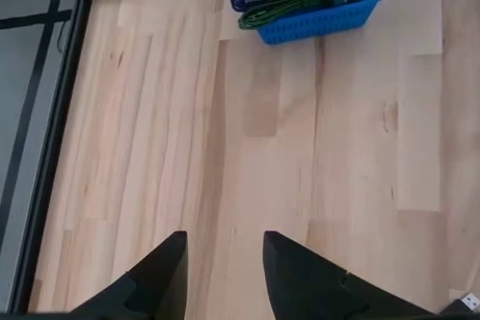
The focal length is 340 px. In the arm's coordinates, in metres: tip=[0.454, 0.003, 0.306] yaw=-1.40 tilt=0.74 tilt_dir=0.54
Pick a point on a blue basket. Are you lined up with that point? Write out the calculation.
Blue basket: at (345, 17)
Going straight down, the gripper lands at: (290, 288)
Error right in the picture ≈ 0.096 m
Error up in the picture ≈ 0.306 m
Picture right, in the arm's axes = (cos(yaw), sin(yaw)) = (cos(-1.40), sin(-1.40)) = (0.170, -0.985)
Picture up, in the arm's axes = (-sin(yaw), cos(yaw)) = (0.985, 0.170)
Move = error right × picture right + error up × picture up = 0.096 × (0.170, -0.985) + 0.306 × (0.985, 0.170) = (0.318, -0.043) m
Goal = tip + move = (0.454, 0.003) + (0.318, -0.043) = (0.772, -0.040) m
Length of the move = √(0.318² + (-0.043)²) = 0.321 m
Lined up (within 0.02 m)? 0.321 ≥ 0.02, so no
